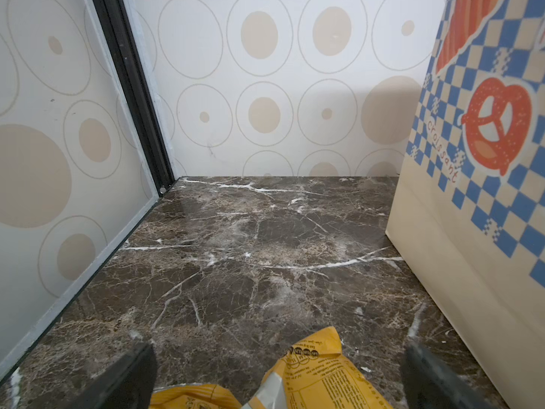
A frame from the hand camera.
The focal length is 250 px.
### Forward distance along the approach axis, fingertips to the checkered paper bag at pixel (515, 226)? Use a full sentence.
Counting only the direction the gripper points, the checkered paper bag at pixel (515, 226) is ahead of the jaw tips by 66 millimetres.

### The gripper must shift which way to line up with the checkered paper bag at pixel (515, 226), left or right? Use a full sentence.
Aligning the TCP with the checkered paper bag at pixel (515, 226) requires a shift to the right.

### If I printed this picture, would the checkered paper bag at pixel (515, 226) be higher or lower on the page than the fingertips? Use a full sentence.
In the picture, the checkered paper bag at pixel (515, 226) appears higher than the fingertips.

